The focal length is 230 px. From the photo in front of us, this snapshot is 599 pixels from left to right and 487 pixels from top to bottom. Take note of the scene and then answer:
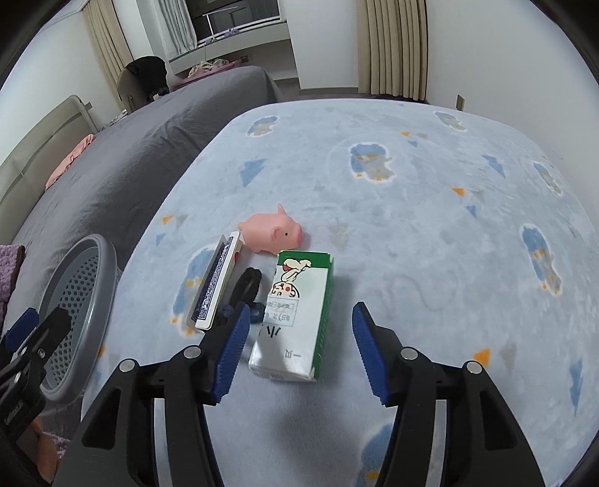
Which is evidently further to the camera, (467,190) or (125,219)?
(125,219)

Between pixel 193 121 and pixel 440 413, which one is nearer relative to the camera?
pixel 440 413

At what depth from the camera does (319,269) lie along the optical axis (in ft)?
0.463

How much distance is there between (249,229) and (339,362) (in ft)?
0.393

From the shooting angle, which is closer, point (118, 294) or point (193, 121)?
point (118, 294)

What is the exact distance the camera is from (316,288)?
0.135 metres

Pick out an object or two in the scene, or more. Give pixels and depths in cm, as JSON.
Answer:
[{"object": "blanket", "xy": [412, 206], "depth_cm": 19.8}, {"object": "carton", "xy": [296, 318], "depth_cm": 12.7}]

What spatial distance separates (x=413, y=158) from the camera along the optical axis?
9.50 inches

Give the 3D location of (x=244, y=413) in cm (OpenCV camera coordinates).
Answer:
(-3.8, 10.4, 12.3)

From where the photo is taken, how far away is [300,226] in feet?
0.615

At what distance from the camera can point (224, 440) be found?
111mm

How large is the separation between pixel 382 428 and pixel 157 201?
643 millimetres

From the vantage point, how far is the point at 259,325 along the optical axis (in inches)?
6.21

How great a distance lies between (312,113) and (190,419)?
0.429 meters

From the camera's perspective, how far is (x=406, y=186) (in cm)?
21.5

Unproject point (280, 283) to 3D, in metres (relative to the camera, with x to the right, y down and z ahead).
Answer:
(-0.013, 0.017, 0.141)

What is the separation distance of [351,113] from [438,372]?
395mm

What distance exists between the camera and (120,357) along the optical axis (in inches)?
5.98
